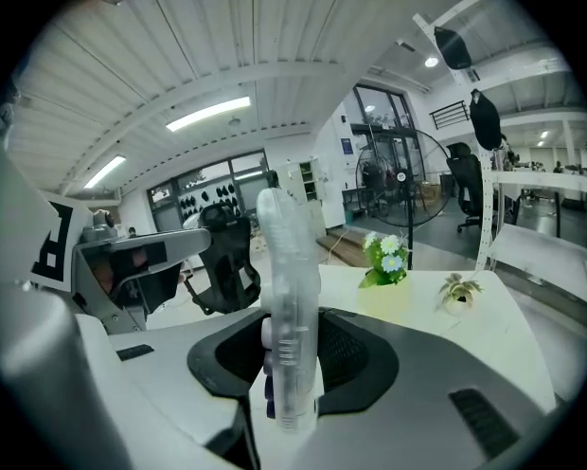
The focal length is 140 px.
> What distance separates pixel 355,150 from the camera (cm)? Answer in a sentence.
From the lens, pixel 355,150 is about 334.8cm away.
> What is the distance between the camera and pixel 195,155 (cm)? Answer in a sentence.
Pixel 195,155 appears at a camera distance of 275.9cm.
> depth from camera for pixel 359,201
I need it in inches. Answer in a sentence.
From where the picture was taken, pixel 359,201 is about 138.2in away.
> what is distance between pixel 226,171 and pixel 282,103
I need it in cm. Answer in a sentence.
The distance of pixel 226,171 from pixel 282,103 is about 203.1cm.
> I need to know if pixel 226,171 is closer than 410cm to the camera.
yes
